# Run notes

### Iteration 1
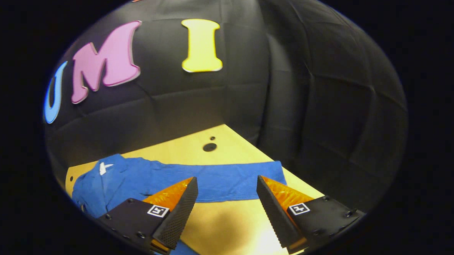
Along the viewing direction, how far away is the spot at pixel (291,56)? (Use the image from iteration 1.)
0.473 metres
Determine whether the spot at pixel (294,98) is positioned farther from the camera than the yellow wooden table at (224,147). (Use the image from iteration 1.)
Yes

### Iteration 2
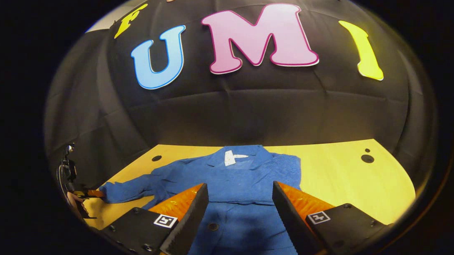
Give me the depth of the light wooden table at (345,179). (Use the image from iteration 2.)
0.208 metres

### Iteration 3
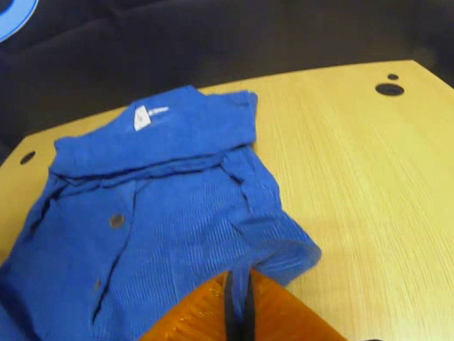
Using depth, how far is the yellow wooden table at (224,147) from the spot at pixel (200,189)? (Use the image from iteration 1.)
0.189 metres
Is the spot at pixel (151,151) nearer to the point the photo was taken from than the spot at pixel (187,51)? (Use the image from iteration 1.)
No
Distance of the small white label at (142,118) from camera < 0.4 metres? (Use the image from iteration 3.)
No
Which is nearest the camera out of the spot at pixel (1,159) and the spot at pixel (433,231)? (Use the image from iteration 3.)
The spot at pixel (433,231)
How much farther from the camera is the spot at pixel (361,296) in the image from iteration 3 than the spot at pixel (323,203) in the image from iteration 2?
0.122 metres
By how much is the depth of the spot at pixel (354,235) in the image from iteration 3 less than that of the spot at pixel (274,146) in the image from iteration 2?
0.237 metres
